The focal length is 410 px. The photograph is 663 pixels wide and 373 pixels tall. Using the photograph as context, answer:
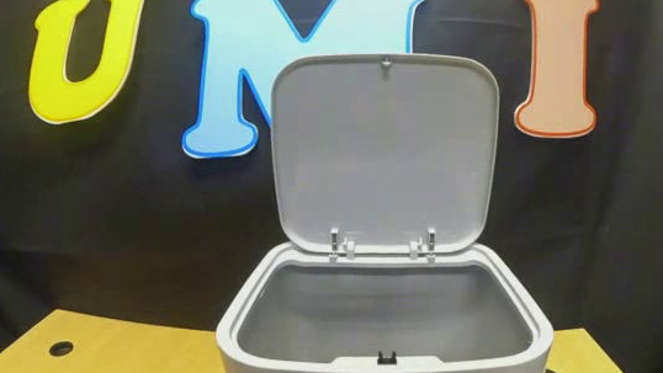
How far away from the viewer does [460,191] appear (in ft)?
1.07

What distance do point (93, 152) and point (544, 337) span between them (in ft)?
2.26

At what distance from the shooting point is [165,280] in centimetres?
62.6

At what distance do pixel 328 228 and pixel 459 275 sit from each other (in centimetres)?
13.1

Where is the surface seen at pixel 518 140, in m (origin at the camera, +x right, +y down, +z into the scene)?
(0.264, -0.081, 0.520)

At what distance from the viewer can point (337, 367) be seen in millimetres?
181

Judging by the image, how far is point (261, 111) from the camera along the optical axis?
0.53 metres

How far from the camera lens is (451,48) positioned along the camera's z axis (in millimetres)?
496

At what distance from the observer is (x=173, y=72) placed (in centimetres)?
54.6

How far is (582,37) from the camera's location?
0.47 meters

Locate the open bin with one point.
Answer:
(382,347)

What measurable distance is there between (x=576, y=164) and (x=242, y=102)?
50.5 centimetres

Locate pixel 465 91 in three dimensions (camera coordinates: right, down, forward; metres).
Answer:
(0.105, -0.090, 0.300)

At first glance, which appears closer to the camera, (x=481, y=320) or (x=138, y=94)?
(x=481, y=320)

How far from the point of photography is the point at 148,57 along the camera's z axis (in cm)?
54.6

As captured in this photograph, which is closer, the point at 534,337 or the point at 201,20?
the point at 534,337

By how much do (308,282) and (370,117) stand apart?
18.1 centimetres

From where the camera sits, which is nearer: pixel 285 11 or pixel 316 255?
pixel 316 255
